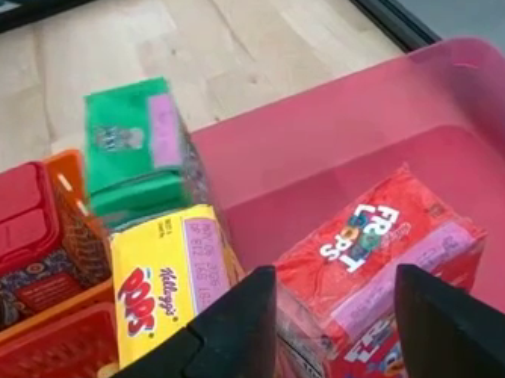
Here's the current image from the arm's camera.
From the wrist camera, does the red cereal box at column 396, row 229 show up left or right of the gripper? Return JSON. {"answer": "right"}
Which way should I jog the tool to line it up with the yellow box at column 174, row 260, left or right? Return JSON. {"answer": "left"}
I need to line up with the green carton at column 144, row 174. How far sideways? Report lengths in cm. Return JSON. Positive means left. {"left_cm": 6.9}
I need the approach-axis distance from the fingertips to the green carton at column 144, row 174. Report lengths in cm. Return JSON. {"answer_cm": 9.5}
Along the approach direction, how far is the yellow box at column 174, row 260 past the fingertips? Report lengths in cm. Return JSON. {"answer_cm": 5.0}
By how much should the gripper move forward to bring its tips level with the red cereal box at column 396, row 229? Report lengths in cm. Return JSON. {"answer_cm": 5.4}
